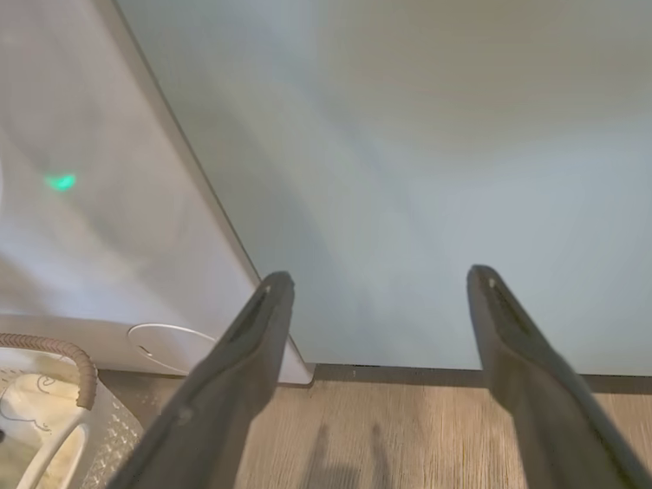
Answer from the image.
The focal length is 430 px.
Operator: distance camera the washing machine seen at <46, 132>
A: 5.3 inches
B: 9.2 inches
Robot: B
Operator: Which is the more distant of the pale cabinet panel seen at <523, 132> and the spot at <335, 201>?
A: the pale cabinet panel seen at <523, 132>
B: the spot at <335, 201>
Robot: B
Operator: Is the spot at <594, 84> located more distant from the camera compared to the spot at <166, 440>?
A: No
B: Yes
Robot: B
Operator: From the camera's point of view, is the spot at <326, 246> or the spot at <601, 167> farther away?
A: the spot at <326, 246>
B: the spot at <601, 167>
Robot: A
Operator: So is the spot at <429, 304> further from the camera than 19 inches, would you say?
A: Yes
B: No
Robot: B
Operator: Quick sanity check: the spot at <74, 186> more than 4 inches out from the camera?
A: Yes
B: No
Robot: A
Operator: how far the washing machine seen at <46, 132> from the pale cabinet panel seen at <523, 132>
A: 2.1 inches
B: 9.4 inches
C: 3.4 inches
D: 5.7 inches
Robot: B
